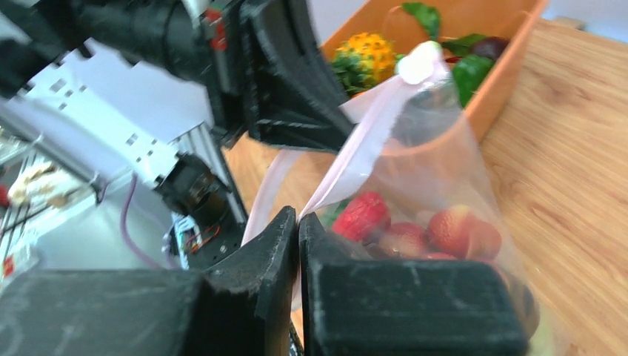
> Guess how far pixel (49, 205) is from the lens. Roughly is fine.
Approximately 806 millimetres.
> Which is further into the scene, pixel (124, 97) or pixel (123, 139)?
It would be pixel (124, 97).
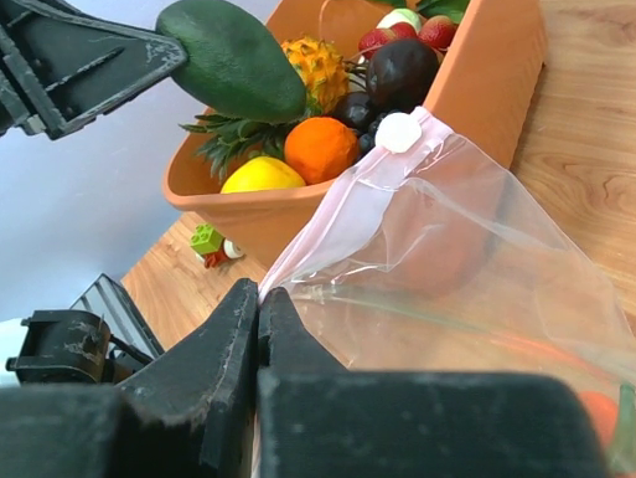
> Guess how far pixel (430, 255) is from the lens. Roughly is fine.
Approximately 194 millimetres.
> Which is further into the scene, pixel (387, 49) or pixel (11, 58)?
It would be pixel (387, 49).
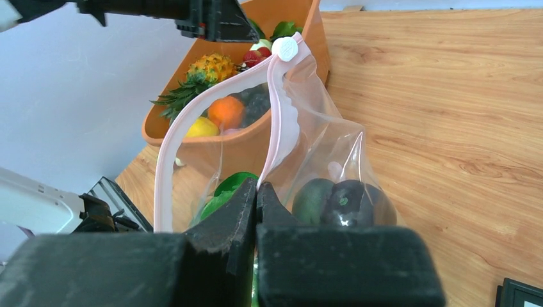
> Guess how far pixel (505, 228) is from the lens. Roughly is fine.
Approximately 316 millimetres.
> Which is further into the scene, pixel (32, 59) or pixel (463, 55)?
It would be pixel (32, 59).
